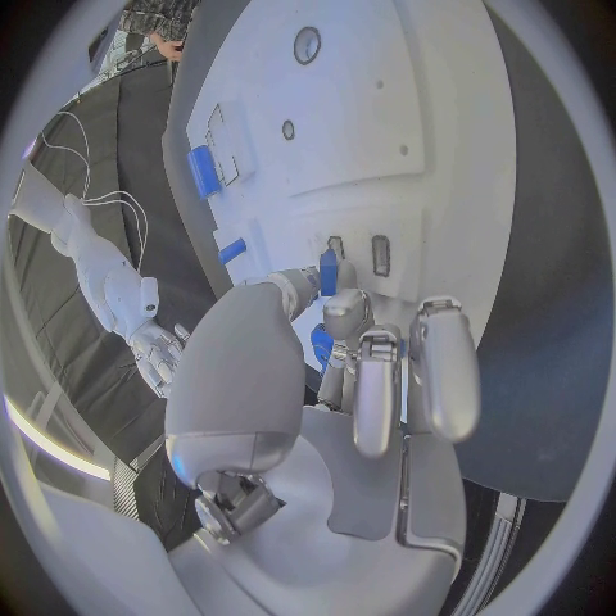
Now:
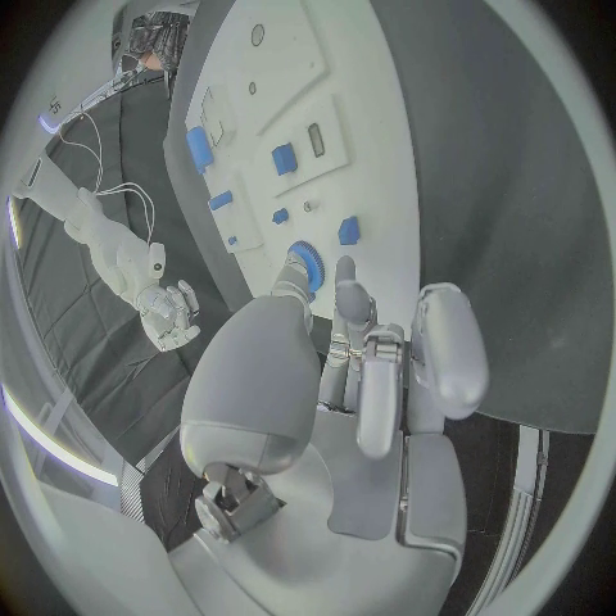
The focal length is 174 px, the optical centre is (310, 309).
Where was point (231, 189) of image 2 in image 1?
[244, 237]
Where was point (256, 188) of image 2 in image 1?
[278, 249]
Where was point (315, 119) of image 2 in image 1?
[387, 228]
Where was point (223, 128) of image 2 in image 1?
[239, 169]
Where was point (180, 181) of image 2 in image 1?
[180, 191]
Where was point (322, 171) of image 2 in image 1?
[381, 290]
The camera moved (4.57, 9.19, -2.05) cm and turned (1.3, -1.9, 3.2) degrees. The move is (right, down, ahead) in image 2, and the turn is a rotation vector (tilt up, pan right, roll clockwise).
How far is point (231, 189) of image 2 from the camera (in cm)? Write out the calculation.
In image 1: (244, 237)
Lens distortion: too large to triangulate
Estimated depth ≈ 24.4 cm
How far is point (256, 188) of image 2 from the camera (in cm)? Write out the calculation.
In image 1: (278, 249)
Lens distortion: too large to triangulate
Estimated depth ≈ 22.5 cm
